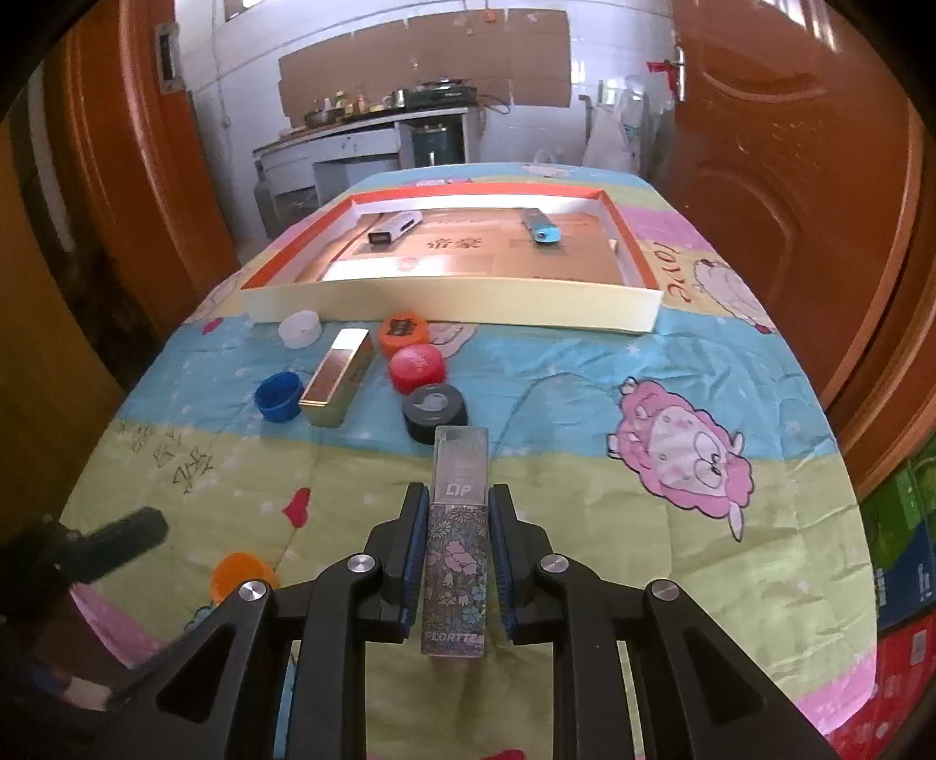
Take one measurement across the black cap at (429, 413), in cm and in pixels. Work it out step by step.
Actual size: about 2.9 cm
Opposite edges: (406, 426), (461, 395)
Size in pixels = sqrt((461 - 406)^2 + (426 - 395)^2) = 63 px
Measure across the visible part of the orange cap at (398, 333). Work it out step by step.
Actual size: about 3.0 cm
Opposite edges: (379, 340), (427, 323)
Size in pixels = sqrt((427 - 379)^2 + (340 - 323)^2) = 51 px
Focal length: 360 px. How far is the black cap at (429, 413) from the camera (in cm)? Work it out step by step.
Distance = focal length * actual size / size in pixels = 360 * 2.9 / 63 = 16.6 cm
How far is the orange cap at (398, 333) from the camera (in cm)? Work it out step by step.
Distance = focal length * actual size / size in pixels = 360 * 3.0 / 51 = 21.2 cm
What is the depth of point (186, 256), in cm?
27.2
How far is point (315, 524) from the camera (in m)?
0.142
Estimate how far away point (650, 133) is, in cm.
108.7
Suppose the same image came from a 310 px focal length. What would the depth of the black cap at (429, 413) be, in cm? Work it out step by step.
Distance = focal length * actual size / size in pixels = 310 * 2.9 / 63 = 14.3 cm
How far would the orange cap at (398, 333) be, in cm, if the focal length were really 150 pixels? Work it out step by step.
Distance = focal length * actual size / size in pixels = 150 * 3.0 / 51 = 8.8 cm
